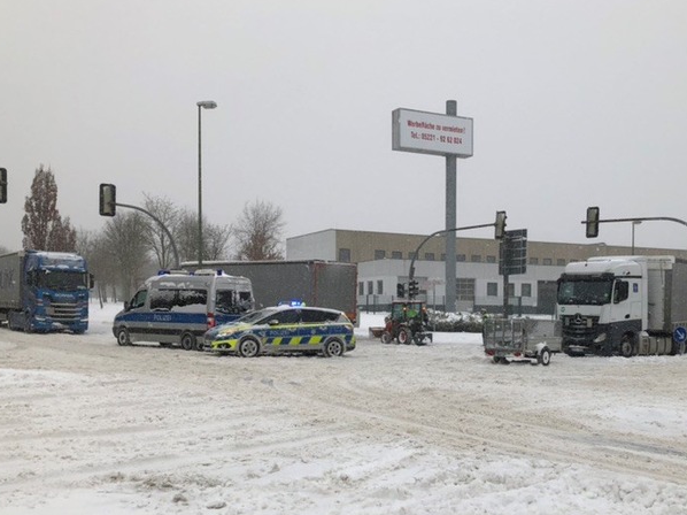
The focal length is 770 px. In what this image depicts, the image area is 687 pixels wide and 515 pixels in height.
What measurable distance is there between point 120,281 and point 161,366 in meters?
57.9

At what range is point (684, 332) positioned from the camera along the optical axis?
27324 millimetres

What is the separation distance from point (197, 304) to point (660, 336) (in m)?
15.9

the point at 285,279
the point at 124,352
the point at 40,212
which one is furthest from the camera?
the point at 40,212

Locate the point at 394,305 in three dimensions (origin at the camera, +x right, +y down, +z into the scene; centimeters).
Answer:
(210, 196, 3158)

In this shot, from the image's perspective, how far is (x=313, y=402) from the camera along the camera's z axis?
13174mm

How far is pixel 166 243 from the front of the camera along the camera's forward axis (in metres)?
64.1

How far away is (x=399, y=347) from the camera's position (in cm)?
2904

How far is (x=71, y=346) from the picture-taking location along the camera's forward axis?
25.6 meters

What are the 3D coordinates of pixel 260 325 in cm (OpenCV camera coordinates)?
(-246, 202, 2262)

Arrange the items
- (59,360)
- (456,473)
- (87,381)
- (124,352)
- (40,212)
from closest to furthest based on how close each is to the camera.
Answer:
(456,473), (87,381), (59,360), (124,352), (40,212)

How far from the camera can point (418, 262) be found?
7797 cm

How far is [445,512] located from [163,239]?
58.4 m

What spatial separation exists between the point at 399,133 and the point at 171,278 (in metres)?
31.0

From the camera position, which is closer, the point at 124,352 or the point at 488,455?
the point at 488,455

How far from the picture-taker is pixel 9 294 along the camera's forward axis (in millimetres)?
34581

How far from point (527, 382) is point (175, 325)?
12.7 metres

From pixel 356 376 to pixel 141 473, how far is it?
34.2 feet

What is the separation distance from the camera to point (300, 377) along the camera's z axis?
1717cm

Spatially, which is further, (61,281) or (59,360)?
(61,281)

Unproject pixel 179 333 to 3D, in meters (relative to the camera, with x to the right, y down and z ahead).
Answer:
(-5.41, 2.52, 25.31)

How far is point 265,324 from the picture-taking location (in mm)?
22700

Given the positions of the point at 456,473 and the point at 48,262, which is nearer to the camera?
the point at 456,473
